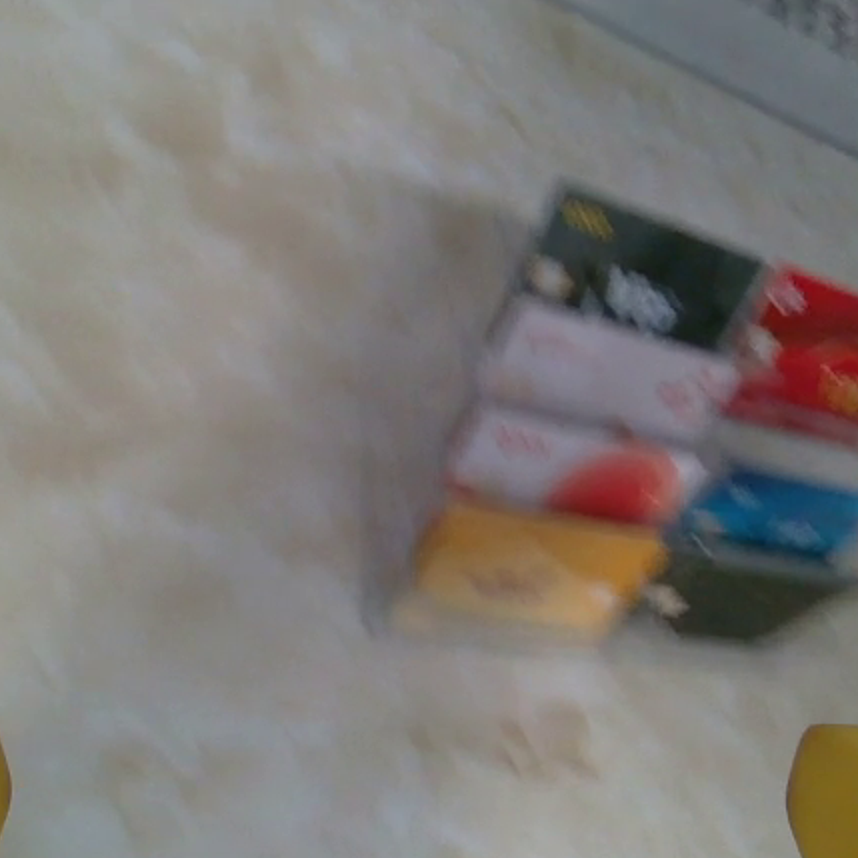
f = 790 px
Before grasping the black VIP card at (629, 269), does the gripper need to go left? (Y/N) N
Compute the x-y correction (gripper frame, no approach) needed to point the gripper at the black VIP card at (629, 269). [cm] right: 7.2 cm, up: 2.3 cm
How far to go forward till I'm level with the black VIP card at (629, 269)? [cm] 17.8 cm
